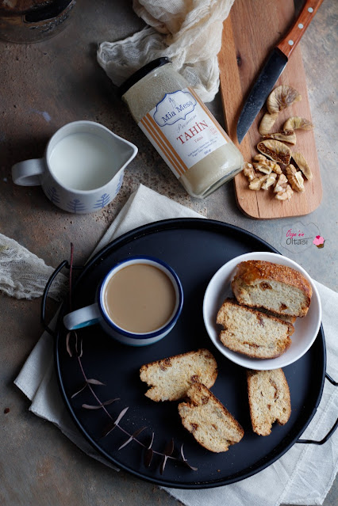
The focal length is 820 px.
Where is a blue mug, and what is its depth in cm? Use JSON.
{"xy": [105, 312], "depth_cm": 81.2}
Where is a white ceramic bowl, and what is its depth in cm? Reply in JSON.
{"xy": [225, 291], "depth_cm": 87.9}
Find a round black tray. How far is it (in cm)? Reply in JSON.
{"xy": [186, 335], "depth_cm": 87.4}
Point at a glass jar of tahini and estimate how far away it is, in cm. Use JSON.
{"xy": [182, 128], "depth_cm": 87.8}
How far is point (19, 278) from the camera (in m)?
0.888
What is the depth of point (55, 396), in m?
0.867
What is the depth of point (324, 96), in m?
0.980
